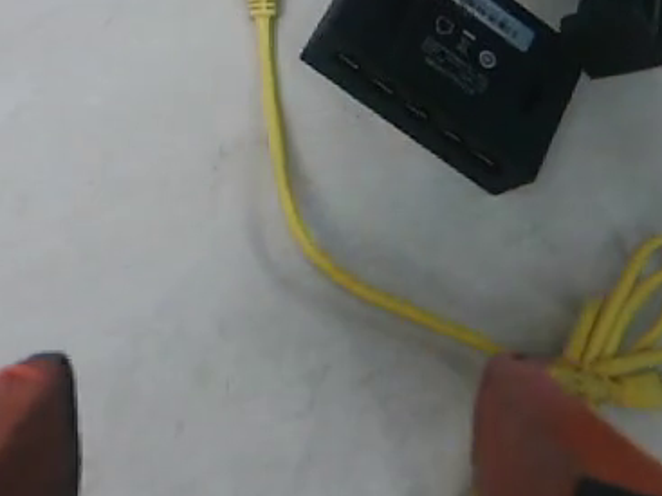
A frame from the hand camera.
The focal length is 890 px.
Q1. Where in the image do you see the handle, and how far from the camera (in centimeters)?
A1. handle not visible

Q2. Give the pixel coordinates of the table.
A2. (276, 394)

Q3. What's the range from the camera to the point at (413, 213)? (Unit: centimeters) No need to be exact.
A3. around 30 centimetres

